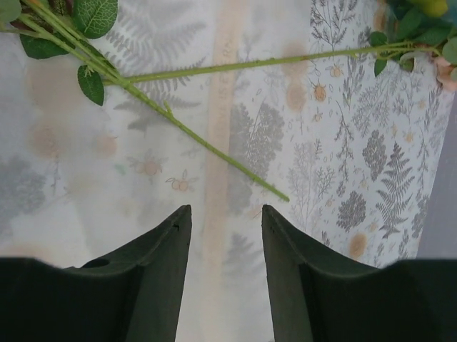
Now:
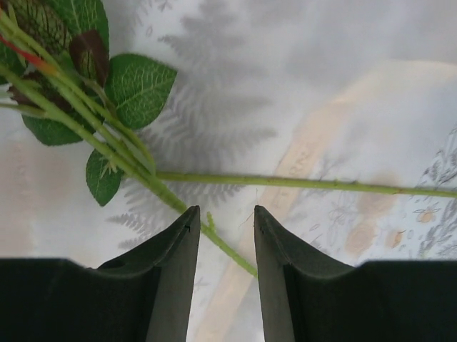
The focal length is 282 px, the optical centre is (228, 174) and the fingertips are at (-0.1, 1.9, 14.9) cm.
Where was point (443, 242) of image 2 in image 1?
[358, 91]
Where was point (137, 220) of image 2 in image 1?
[134, 106]
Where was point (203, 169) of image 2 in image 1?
[165, 59]
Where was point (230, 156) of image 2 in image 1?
[181, 46]
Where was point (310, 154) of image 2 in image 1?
[232, 38]
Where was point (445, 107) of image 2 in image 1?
out of view
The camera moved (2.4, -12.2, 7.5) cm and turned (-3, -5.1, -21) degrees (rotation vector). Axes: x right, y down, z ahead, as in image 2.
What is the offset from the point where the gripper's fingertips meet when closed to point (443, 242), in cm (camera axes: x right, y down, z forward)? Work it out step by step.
Same point in image 1: (358, 91)
Lens distortion: small
Without the rotation = (358, 91) rotated by (3, 5.1, 21) degrees = (417, 131)
Disparity in y = 131 - 242 = -111 px
Pixels from centre = 131 - 174 = -43 px
Depth = (focal length * move down - pixels from centre * move ahead) / disparity = (282 * (-12.2) - (-43) * 7.5) / (-111) = (-3440.4 - (-322.5)) / (-111) = -3117.9 / (-111) = 28.1 cm
Right of the camera ≈ 21.8 cm
Down from the camera ≈ 7.0 cm
From the fingertips = (right, down, depth) - fingertips = (21.8, 7.0, 28.1) - (-0.1, 1.9, 14.9) = (21.9, 5.1, 13.2) cm
If I closed now, would that point be between the fingertips? no
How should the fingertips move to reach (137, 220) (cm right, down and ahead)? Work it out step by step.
Same point in image 1: (134, 106)
Lens distortion: small
Without the rotation = (134, 106) rotated by (3, 5.1, 21) degrees = (192, 67)
Disparity in y = 67 - 220 = -153 px
Pixels from centre = 67 - 174 = -107 px
Depth = (focal length * move down - pixels from centre * move ahead) / disparity = (282 * (-12.2) - (-107) * 7.5) / (-153) = (-3440.4 - (-802.5)) / (-153) = -2637.9 / (-153) = 17.2 cm
Right of the camera = (x - centre x) * depth / focal length = (137 - 228) * 17.2 / 282 = -5.6 cm
Down from the camera = (y - centre y) * depth / focal length = (220 - 174) * 17.2 / 282 = 2.8 cm
From the fingertips = (right, down, depth) - fingertips = (-5.6, 2.8, 17.2) - (-0.1, 1.9, 14.9) = (-5.5, 0.9, 2.3) cm
If I closed now, would that point be between the fingertips? no
